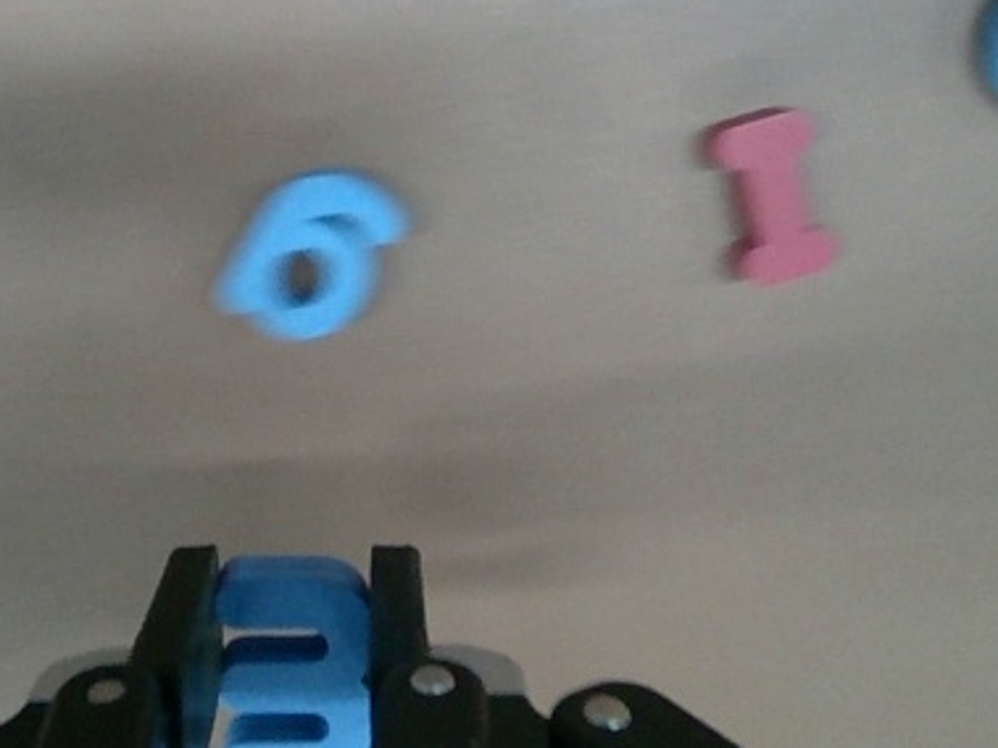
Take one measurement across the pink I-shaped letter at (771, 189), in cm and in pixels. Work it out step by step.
True size ~ 3.0 cm
Edges: (753, 113), (792, 277)
Apparent size = sqrt((792 - 753)**2 + (277 - 113)**2) = 169 px
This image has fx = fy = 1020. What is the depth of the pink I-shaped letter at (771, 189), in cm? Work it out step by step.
Depth = focal length * true size / apparent size = 1020 * 3.0 / 169 = 18.1 cm
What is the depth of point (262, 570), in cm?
14.2
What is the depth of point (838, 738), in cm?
20.8
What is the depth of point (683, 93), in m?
0.177
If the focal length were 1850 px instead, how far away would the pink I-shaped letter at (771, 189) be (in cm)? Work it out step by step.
Depth = focal length * true size / apparent size = 1850 * 3.0 / 169 = 32.8 cm
